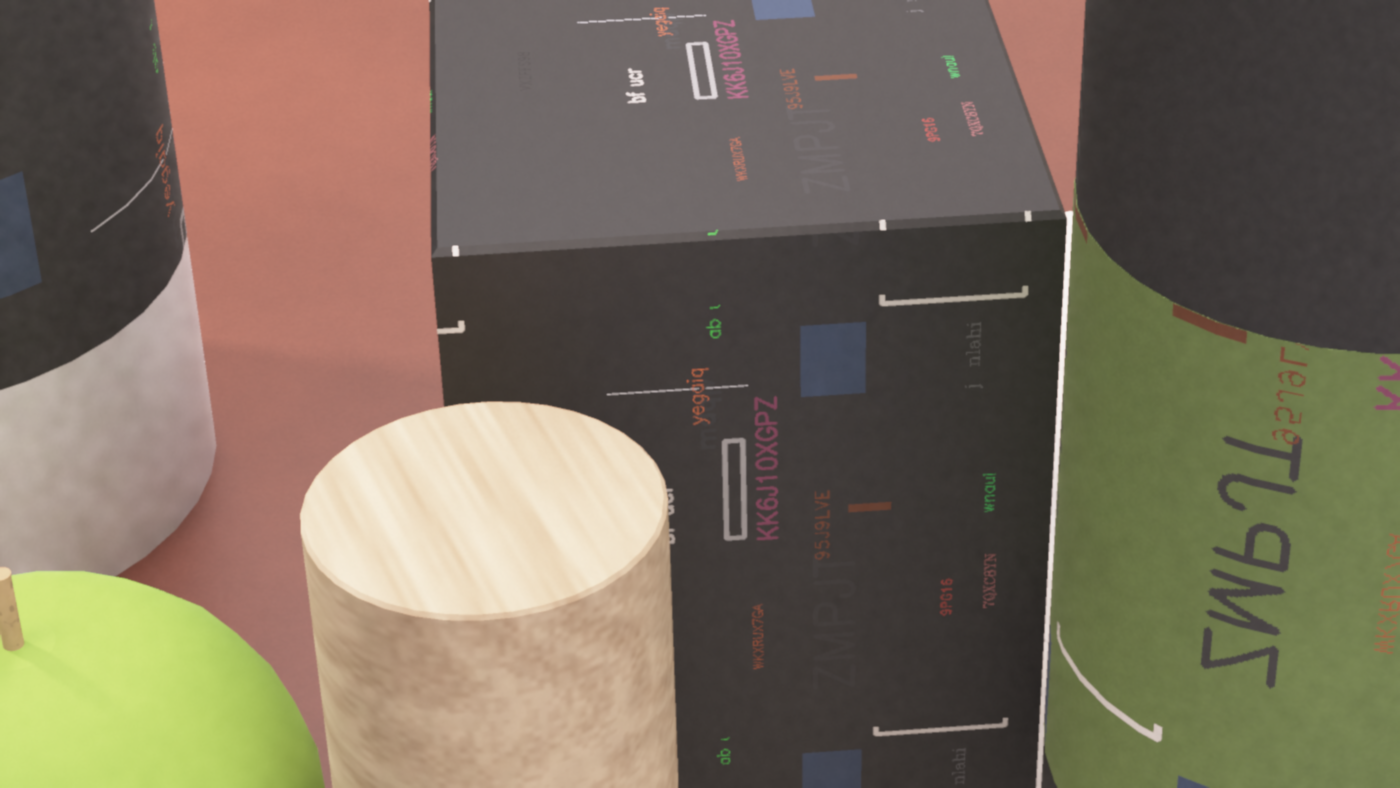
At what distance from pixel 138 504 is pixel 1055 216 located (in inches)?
6.67

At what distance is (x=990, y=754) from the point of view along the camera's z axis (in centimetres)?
38.3

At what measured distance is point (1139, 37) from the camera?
28.1 centimetres

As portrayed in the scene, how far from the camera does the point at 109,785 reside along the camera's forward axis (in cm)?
32.3

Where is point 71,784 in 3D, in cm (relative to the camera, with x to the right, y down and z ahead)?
(-6.9, 4.3, 32.2)

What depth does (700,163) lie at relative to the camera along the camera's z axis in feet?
1.145

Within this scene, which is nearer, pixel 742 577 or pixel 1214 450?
pixel 1214 450

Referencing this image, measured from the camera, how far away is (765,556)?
0.362 m

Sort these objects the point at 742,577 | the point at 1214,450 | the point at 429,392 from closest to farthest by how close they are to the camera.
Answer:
the point at 1214,450
the point at 742,577
the point at 429,392

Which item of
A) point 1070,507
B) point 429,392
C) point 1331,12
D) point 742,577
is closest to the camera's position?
point 1331,12

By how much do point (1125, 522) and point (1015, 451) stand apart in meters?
0.049

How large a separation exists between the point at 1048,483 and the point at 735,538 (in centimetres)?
3.9

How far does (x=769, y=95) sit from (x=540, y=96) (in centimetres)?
2.9

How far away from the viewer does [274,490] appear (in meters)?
0.463

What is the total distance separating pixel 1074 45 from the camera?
1.913 feet

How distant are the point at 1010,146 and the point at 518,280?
62mm

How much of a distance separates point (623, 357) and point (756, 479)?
0.024 meters

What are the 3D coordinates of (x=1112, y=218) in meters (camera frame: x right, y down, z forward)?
(0.041, -0.018, 0.293)

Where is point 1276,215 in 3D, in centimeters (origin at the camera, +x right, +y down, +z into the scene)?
(5.4, -1.7, 27.6)

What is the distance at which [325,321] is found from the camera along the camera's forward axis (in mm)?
504

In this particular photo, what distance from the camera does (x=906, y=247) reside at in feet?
1.110

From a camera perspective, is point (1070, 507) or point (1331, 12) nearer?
point (1331, 12)
